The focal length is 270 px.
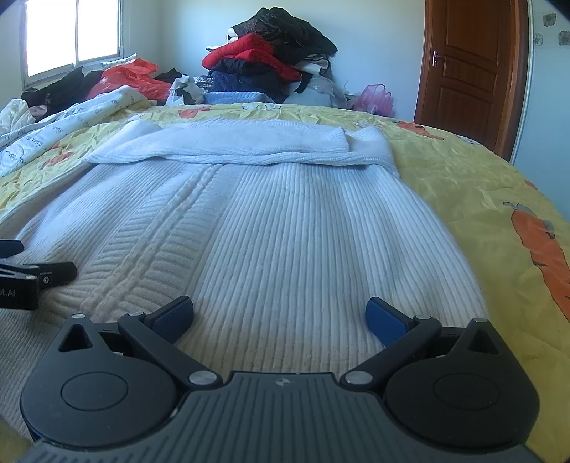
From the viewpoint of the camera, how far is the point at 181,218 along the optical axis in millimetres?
213

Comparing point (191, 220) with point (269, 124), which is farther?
point (269, 124)

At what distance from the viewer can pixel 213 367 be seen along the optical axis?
11.6 cm

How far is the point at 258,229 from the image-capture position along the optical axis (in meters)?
0.204

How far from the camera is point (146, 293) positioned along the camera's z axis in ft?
0.486

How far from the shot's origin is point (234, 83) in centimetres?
148.0

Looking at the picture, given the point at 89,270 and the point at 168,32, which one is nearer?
the point at 89,270

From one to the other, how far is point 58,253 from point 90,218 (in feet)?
0.174

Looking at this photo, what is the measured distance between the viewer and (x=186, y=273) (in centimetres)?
16.5

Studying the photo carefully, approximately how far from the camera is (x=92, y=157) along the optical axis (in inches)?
11.96

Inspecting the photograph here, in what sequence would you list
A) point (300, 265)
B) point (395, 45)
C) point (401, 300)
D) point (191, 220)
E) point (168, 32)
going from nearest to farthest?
1. point (401, 300)
2. point (300, 265)
3. point (191, 220)
4. point (395, 45)
5. point (168, 32)

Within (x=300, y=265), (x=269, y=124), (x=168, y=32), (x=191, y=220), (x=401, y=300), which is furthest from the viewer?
(x=168, y=32)

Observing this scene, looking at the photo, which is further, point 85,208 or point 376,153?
point 376,153

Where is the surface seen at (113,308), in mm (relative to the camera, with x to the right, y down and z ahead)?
(-105, 43, 135)

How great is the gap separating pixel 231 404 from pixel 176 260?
0.142 meters

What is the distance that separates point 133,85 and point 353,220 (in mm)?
1089

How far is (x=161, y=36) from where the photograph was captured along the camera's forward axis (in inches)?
82.65

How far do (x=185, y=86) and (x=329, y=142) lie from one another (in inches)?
30.67

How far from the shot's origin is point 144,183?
270mm

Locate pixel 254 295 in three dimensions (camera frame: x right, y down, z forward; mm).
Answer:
(-16, 33, 153)

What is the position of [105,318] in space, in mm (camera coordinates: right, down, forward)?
(-106, 48, 128)

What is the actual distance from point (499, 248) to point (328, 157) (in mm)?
214

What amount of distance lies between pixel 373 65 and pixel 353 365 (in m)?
2.403
